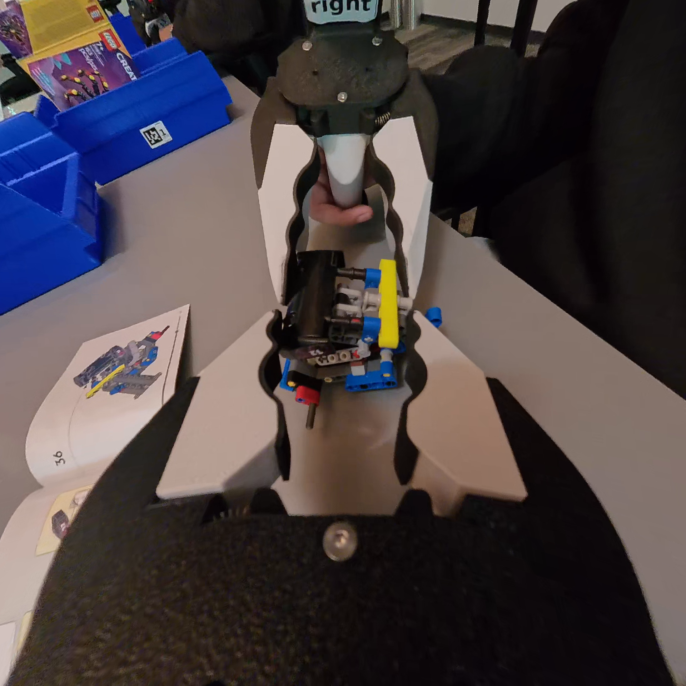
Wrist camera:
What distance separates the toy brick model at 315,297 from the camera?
Approx. 14.5 cm.
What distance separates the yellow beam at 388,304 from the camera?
Approx. 14.3 cm.
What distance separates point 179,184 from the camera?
Approx. 39.7 cm.
